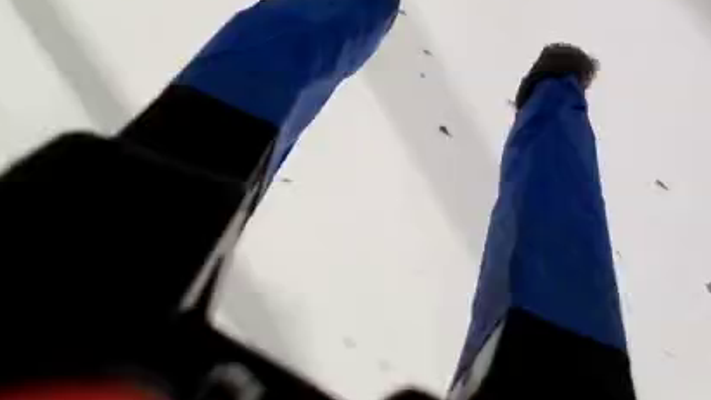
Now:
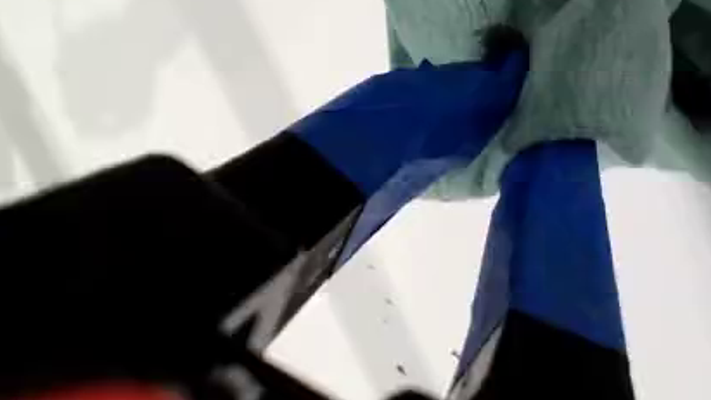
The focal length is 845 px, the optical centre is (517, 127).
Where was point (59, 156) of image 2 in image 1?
out of view
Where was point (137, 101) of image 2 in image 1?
out of view
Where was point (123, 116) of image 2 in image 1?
out of view
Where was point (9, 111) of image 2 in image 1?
out of view
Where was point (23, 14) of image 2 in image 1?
out of view
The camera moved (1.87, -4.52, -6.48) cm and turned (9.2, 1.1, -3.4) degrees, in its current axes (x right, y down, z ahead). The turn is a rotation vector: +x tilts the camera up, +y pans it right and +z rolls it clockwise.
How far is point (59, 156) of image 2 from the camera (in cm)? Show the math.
Same point in image 1: out of view, so can't triangulate
Depth ≈ 36.6 cm
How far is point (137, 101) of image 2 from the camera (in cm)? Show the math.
Same point in image 1: out of view, so can't triangulate
Depth ≈ 32.6 cm
